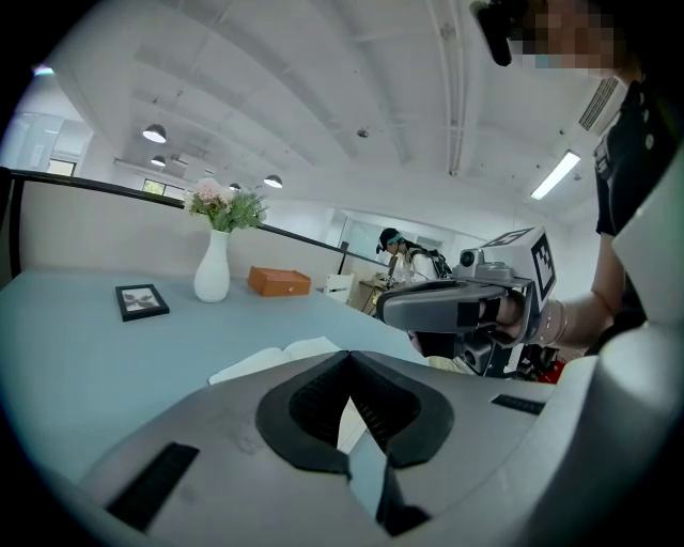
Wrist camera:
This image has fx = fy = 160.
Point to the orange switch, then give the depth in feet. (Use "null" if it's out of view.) null
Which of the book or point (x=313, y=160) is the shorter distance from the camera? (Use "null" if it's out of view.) the book
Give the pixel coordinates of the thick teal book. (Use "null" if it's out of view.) null
